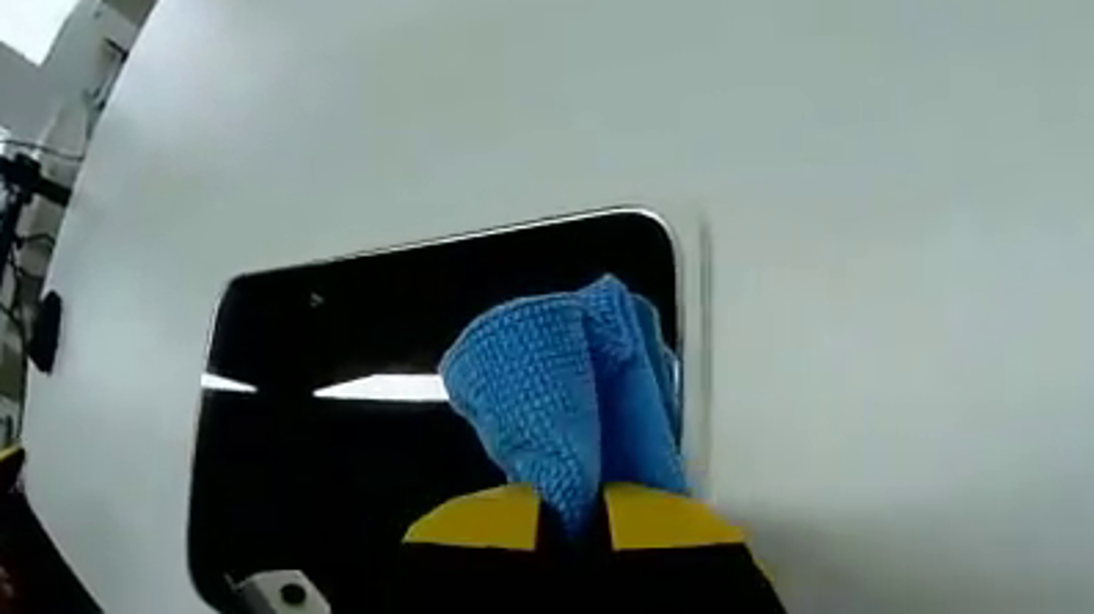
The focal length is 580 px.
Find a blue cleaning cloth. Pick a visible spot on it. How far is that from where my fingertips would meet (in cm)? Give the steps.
Where the fingertips would meet: at (591, 460), depth ≈ 12.8 cm
Blue cleaning cloth: at (560, 381), depth ≈ 10.2 cm
Ahead = object depth - fingertip depth = 10.2 - 12.8 = -2.6 cm
Right of the fingertips ≈ -0.8 cm
Down from the fingertips ≈ -2.7 cm
Distance = √(ahead² + right² + down²) = √((-2.6)² + (-0.8)² + (-2.7)²) = 3.8 cm
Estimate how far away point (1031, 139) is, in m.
0.106
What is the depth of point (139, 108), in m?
0.544
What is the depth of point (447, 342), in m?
0.170
